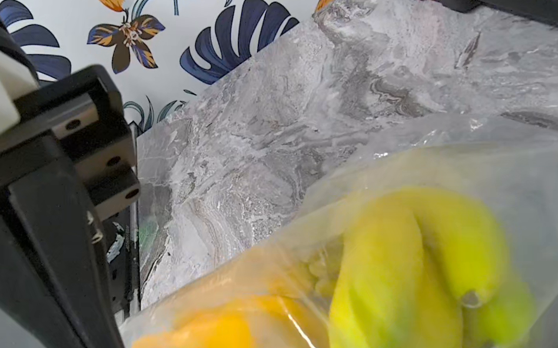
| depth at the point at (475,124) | 38 cm |
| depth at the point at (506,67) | 42 cm |
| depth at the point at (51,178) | 11 cm |
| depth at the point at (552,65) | 39 cm |
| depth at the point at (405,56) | 50 cm |
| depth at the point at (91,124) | 13 cm |
